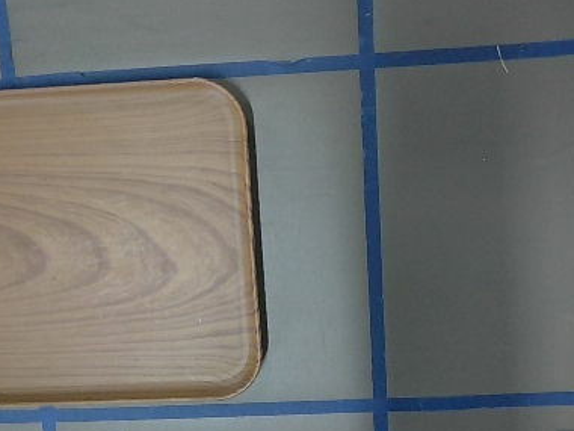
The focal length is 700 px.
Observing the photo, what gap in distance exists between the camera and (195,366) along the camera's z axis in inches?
19.74

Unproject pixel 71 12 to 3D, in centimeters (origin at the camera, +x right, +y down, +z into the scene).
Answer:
(-14.4, -13.6, 46.3)

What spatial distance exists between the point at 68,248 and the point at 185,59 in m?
0.156

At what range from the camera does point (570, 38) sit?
1.473 feet

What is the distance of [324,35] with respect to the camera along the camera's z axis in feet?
1.500

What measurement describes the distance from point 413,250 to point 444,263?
24 millimetres

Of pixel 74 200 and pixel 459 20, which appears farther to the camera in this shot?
pixel 74 200

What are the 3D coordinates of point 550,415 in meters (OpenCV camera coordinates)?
(0.185, 0.140, 0.496)

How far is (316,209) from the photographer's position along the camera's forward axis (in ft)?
1.570

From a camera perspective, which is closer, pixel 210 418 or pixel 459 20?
pixel 459 20

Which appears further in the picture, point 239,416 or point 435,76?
point 239,416

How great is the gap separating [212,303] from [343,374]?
0.348ft

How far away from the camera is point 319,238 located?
0.482 metres

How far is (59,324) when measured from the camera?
50.2 centimetres

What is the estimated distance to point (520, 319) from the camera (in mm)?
485

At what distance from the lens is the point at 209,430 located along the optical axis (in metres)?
0.512

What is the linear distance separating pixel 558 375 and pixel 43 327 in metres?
0.365

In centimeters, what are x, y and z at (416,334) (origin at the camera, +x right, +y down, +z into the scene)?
(9.0, 8.3, 49.1)

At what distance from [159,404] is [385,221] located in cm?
21.0

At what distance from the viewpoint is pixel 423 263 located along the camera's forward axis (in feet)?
1.580

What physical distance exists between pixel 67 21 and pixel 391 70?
21.9 centimetres
